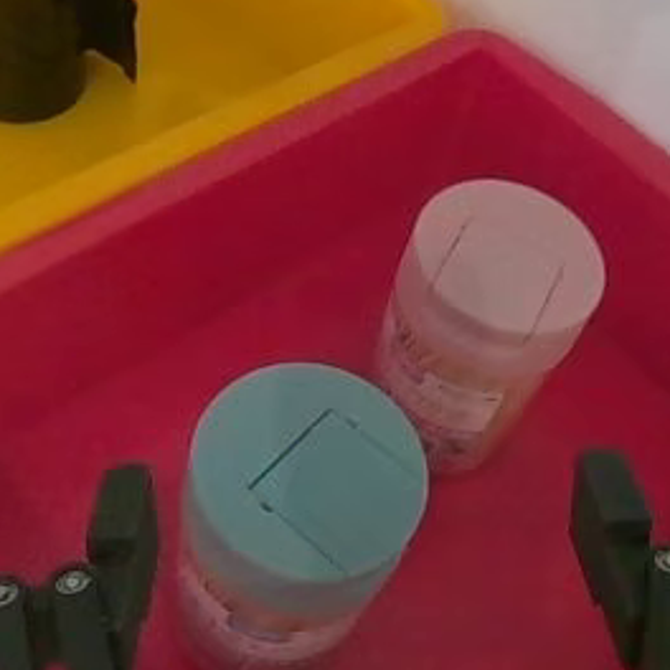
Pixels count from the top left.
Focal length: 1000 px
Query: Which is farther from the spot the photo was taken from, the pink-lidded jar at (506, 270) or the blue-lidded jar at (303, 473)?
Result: the pink-lidded jar
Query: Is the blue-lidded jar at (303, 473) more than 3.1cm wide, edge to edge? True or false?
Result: true
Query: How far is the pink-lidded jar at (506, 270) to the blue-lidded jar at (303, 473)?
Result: 7.7cm
